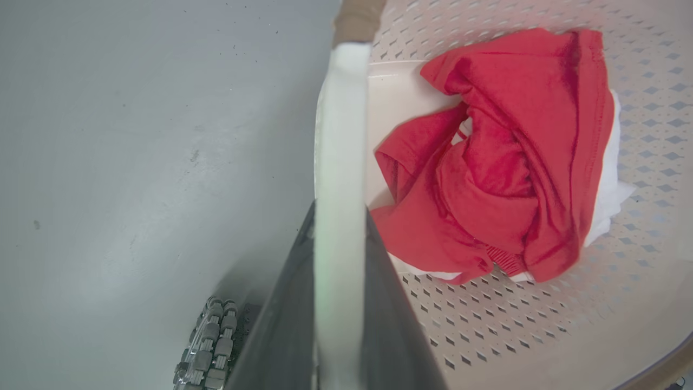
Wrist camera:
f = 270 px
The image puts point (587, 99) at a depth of 219 mm.
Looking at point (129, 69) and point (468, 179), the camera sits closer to point (468, 179).
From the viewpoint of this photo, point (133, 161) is 382 mm away.
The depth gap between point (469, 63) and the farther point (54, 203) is 134 mm.
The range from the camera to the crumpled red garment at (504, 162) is 243 mm.
